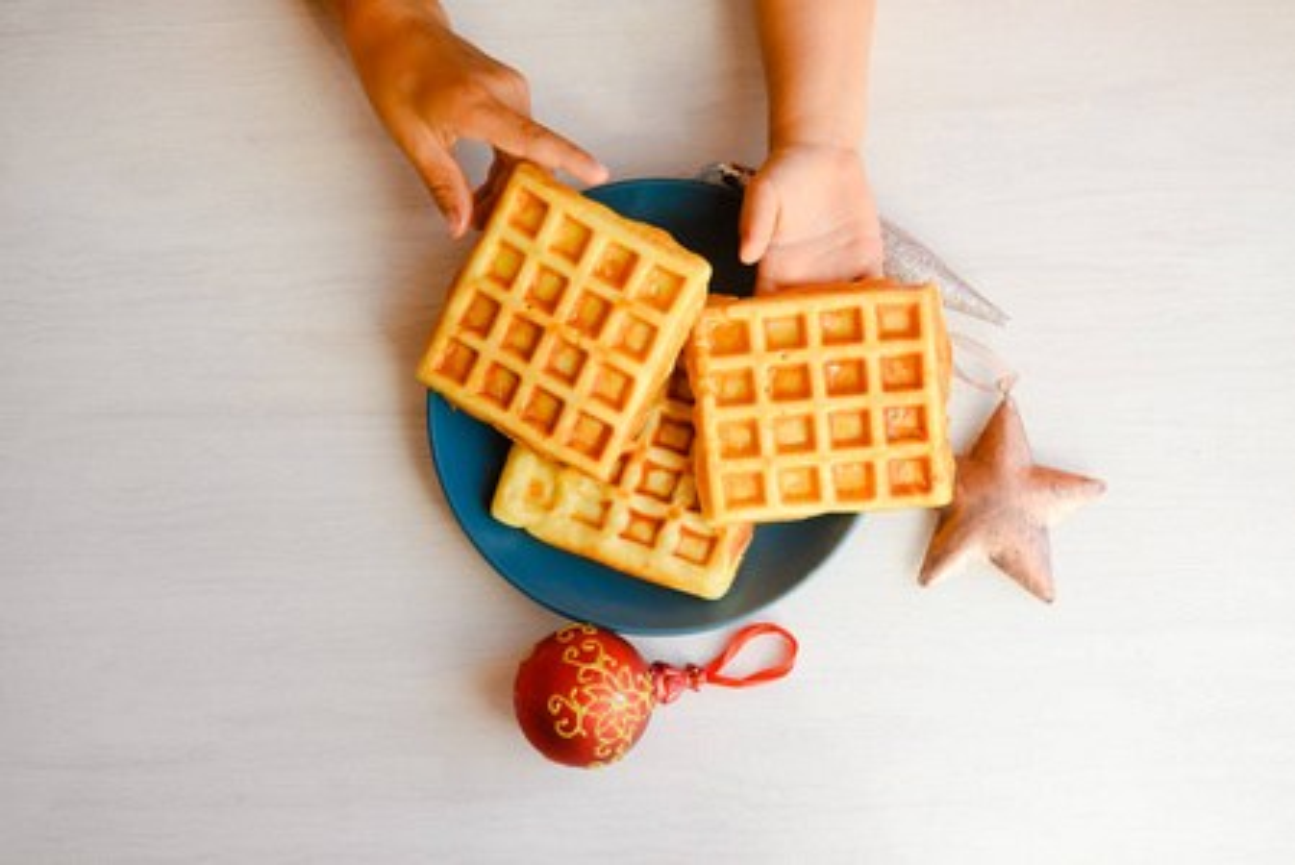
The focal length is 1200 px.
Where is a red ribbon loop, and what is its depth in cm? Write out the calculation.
Pixel: (713, 670)
Edge pixels: (656, 687), (797, 644)
Size in pixels = √((797 − 656)² + (687 − 644)²) = 147 px
True size ≈ 7.0 cm
Depth = focal length × true size / size in pixels = 1200 × 7.0 / 147 = 57.1 cm
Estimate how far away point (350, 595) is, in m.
0.598
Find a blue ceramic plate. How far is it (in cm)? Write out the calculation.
Pixel: (589, 578)
Edge pixels: (607, 624), (670, 180)
Size in pixels = √((670 − 607)² + (624 − 180)²) = 448 px
True size ≈ 21.2 cm
Depth = focal length × true size / size in pixels = 1200 × 21.2 / 448 = 56.8 cm
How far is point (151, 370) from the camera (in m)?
0.612
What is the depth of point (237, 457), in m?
0.607
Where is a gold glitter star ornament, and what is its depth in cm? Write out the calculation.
Pixel: (1005, 508)
Edge pixels: (984, 560), (1019, 413)
Size in pixels = √((1019 − 984)² + (560 − 413)²) = 151 px
True size ≈ 7.2 cm
Depth = focal length × true size / size in pixels = 1200 × 7.2 / 151 = 57.2 cm
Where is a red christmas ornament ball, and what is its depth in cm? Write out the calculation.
Pixel: (584, 696)
Edge pixels: (566, 630), (601, 765)
Size in pixels = √((601 − 566)² + (765 − 630)²) = 139 px
True size ≈ 6.2 cm
Depth = focal length × true size / size in pixels = 1200 × 6.2 / 139 = 53.5 cm
